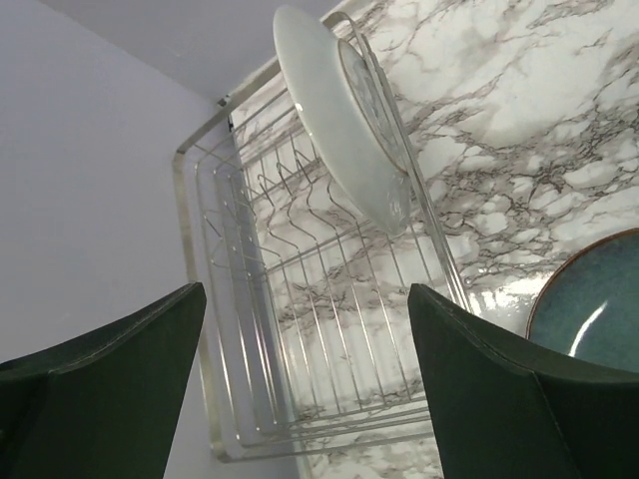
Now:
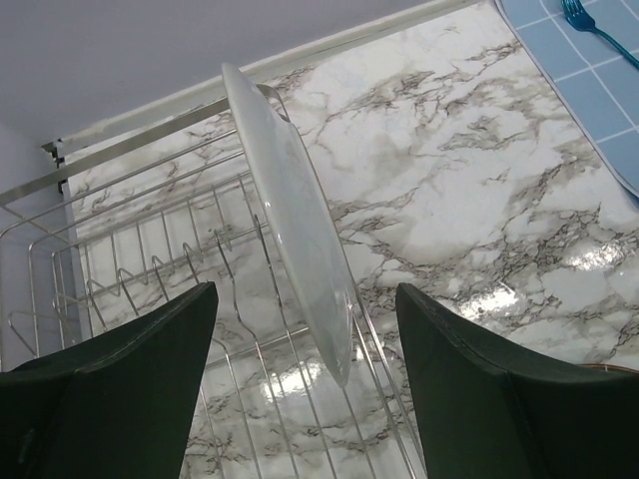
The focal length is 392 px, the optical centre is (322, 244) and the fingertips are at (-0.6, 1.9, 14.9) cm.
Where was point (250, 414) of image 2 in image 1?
[357, 279]
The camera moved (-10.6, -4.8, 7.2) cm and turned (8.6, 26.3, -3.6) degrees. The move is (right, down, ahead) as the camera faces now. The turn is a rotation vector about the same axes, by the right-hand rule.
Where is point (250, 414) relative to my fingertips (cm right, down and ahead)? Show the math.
Same point in image 1: (357, 279)
Lens distortion: small
Corrected for the turn = (357, 279) rotated by (-8.6, -26.3, 3.6) degrees = (163, 342)
Shift in x = 163 - 250 = -87 px
Pixels from centre = 163 - 322 = -159 px
Depth = (focal length · move right - pixels from centre · move ahead) / shift = (392 · (-10.6) - (-159) · 7.2) / (-87) = (-4155.2 - (-1144.8)) / (-87) = -3010.4 / (-87) = 34.6 cm
Right of the camera ≈ -6.4 cm
Down from the camera ≈ 15.2 cm
Offset = (right, down, depth) - fingertips = (-6.4, 15.2, 34.6) - (-0.6, 1.9, 14.9) = (-5.8, 13.3, 19.7) cm
Would the fingertips close on that exact spot? no
